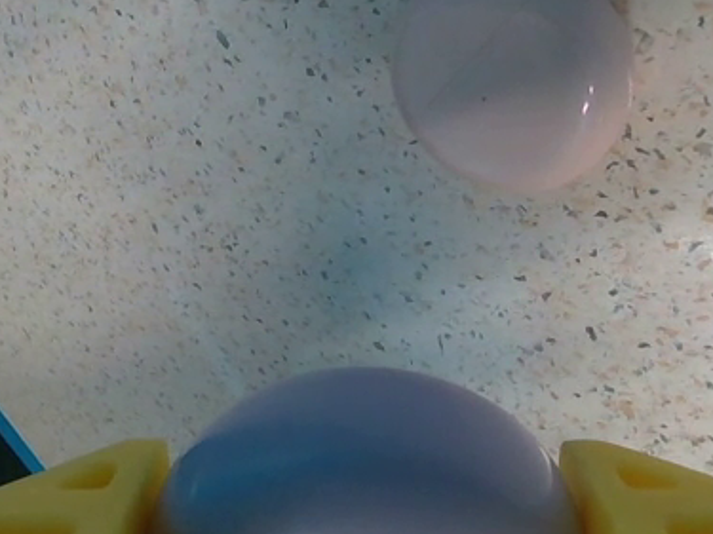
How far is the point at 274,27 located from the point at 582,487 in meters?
0.14

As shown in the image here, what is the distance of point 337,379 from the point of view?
8.6 cm

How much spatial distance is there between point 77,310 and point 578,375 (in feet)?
0.81

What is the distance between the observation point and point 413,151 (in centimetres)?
18.7

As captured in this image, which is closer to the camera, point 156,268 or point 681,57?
point 681,57

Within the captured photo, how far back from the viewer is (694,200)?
0.15 m

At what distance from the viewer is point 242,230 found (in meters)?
0.25

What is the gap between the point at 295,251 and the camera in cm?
23.6

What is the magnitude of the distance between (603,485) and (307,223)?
15.6 cm

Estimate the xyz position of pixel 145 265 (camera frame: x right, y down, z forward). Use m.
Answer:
(-0.083, -0.001, 0.294)

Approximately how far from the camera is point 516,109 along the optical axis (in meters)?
0.14

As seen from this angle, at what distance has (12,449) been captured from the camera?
1.945ft

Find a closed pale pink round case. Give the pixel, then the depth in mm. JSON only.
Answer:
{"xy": [512, 69], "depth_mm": 136}

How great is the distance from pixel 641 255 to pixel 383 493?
0.11 m

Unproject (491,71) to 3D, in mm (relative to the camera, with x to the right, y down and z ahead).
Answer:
(25, -37, 138)

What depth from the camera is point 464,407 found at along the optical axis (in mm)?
84

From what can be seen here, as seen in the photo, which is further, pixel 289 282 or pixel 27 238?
pixel 27 238

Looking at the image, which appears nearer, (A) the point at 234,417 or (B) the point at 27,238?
(A) the point at 234,417
